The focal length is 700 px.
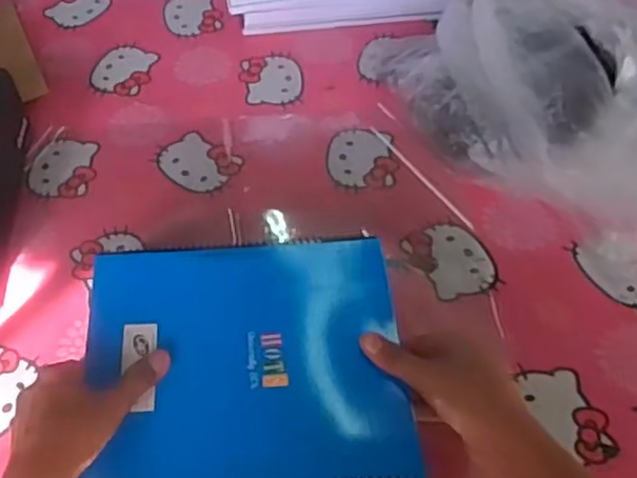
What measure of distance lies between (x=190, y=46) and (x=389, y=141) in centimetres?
27.6

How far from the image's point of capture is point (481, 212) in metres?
0.715

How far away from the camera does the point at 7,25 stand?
83.6cm

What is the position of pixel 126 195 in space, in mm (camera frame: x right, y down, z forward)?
(-201, -46, 712)

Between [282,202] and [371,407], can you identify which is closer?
[371,407]

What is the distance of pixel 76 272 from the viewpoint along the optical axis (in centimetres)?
66.3

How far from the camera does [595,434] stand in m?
0.611

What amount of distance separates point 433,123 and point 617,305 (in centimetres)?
23.9

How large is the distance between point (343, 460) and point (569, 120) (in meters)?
0.345

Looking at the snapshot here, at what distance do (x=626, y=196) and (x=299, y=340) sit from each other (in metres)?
0.329

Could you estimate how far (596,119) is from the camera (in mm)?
664

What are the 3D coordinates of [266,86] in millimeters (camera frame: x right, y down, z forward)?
(-61, -178, 803)

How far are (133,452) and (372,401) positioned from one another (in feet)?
0.592

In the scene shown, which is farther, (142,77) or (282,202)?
(142,77)

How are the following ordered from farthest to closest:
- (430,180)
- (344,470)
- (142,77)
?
1. (142,77)
2. (430,180)
3. (344,470)

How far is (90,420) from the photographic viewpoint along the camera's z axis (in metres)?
0.491

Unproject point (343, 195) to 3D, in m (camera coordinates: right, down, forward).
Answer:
(0.024, -0.046, 0.728)

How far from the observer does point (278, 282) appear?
23.28 inches

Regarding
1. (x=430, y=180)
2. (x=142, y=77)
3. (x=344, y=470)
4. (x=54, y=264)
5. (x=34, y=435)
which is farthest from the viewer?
(x=142, y=77)

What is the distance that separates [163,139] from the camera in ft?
2.477

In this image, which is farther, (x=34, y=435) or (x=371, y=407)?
(x=371, y=407)

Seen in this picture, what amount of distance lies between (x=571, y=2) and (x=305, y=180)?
1.073 ft

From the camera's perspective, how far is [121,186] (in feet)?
2.350
